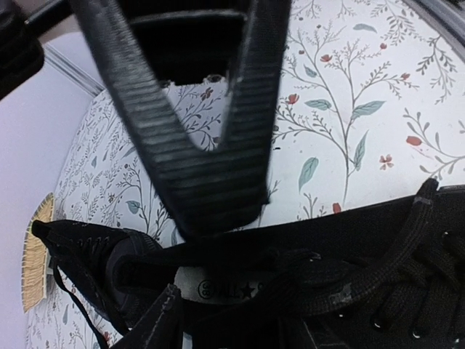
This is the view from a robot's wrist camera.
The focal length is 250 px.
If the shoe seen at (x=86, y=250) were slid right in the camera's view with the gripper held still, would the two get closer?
Yes.
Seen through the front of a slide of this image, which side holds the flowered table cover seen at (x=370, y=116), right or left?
Right.
